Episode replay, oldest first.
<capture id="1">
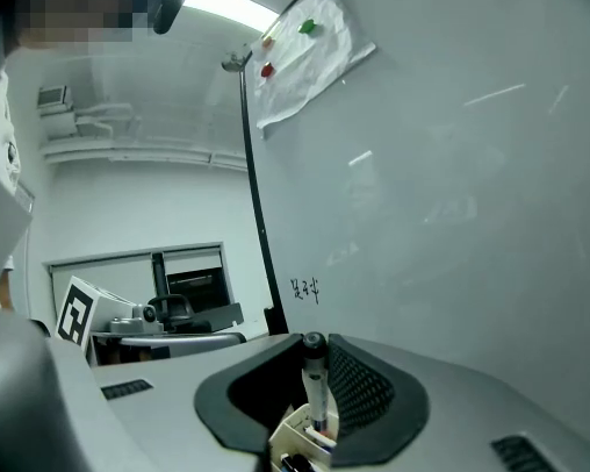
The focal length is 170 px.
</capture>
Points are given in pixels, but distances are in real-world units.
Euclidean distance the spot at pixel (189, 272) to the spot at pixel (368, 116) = 2.4 metres
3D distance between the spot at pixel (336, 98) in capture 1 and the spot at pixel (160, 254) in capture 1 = 2.4 metres
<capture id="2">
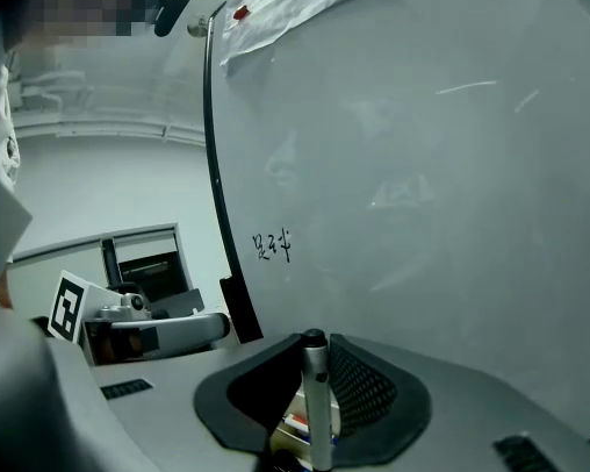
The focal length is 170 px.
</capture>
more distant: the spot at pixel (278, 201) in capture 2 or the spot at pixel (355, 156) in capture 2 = the spot at pixel (278, 201) in capture 2
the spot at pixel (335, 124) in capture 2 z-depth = 0.1 metres
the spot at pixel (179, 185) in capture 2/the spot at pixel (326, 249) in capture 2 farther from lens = the spot at pixel (179, 185) in capture 2
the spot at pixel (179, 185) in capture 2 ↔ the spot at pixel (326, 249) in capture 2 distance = 2.5 metres
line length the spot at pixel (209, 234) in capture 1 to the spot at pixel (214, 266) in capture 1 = 0.4 metres
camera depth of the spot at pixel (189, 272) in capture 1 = 2.1 metres
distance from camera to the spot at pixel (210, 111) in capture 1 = 2.2 metres
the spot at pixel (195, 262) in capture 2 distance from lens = 2.0 metres
